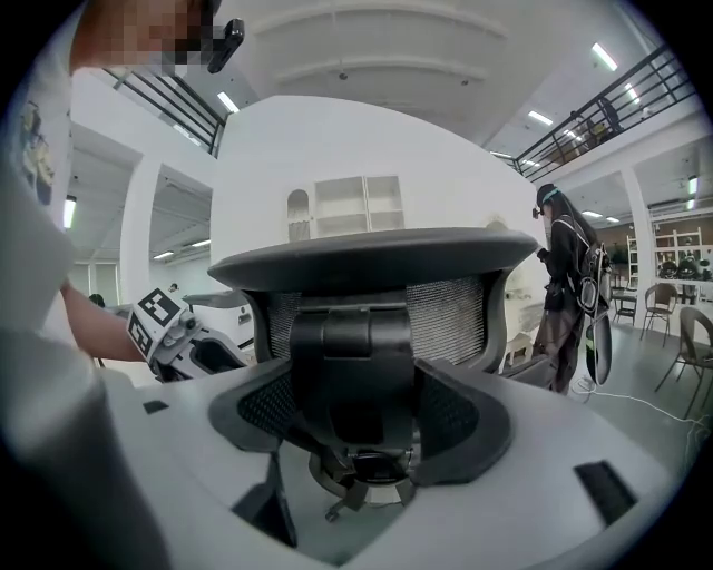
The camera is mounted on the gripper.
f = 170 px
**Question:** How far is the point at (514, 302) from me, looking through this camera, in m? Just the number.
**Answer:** 1.13

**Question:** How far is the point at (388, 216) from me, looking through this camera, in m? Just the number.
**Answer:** 1.31

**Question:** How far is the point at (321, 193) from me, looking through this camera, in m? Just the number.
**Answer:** 1.38

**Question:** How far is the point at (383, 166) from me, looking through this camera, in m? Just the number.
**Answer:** 1.39

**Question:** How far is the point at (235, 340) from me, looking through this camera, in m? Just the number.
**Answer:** 1.04

